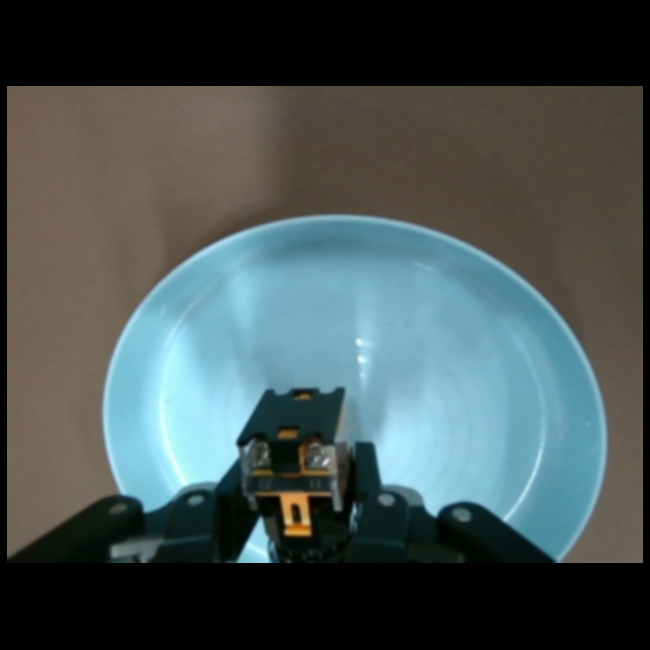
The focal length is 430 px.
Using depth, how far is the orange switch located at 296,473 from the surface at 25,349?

around 5.6 inches

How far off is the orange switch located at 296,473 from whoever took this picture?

around 4.5 inches

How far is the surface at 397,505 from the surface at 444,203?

around 3.8 inches

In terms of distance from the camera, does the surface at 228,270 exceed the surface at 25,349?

no

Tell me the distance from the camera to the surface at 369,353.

around 6.2 inches

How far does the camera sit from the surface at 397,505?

around 4.5 inches

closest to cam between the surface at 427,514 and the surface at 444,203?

the surface at 427,514

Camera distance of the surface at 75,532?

around 4.1 inches

